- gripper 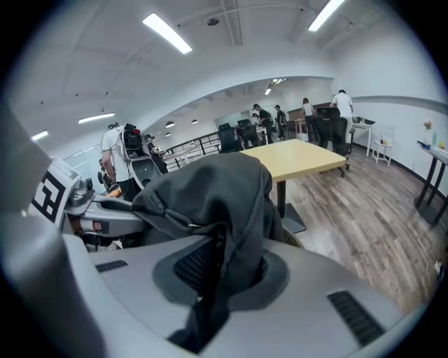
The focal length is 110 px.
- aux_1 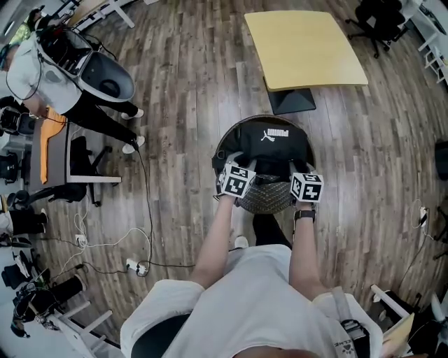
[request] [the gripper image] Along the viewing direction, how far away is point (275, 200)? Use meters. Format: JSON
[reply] {"estimate_m": 1.32}
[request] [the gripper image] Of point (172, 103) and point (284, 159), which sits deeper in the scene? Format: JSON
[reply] {"estimate": "point (172, 103)"}
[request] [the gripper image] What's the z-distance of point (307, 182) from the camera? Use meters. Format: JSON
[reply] {"estimate_m": 1.44}
